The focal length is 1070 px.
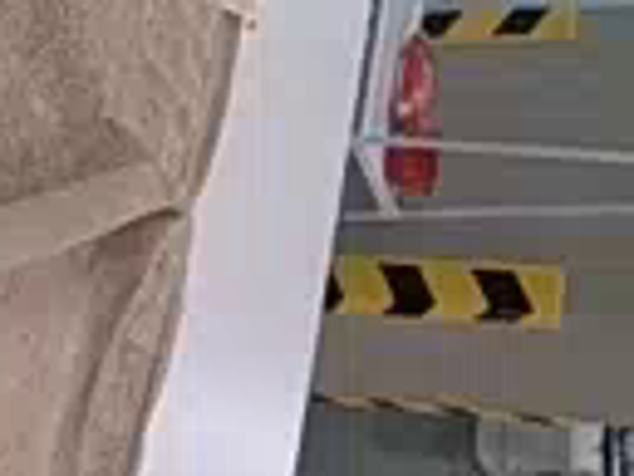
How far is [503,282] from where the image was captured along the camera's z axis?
2.170 m

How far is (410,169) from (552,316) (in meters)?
0.395

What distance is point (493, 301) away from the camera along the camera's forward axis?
217.4 cm

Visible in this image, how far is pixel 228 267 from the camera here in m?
0.450

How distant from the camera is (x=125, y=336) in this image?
0.337 metres

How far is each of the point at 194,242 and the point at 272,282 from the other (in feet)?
0.302

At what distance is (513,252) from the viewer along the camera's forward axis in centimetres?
217.3

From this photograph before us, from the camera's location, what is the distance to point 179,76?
37.6cm

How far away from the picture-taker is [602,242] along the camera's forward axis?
7.003ft

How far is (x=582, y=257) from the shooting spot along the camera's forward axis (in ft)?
7.013

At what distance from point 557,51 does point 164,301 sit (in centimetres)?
211.8

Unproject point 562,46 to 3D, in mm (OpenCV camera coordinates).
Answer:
(511, -409, 2365)

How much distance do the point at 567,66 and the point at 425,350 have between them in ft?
2.267

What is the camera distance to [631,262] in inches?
83.12

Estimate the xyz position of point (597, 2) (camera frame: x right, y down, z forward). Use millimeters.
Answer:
(595, -513, 2417)

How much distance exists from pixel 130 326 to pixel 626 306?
1.877 m

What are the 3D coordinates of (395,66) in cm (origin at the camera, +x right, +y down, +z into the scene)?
(14.7, -34.2, 216.2)
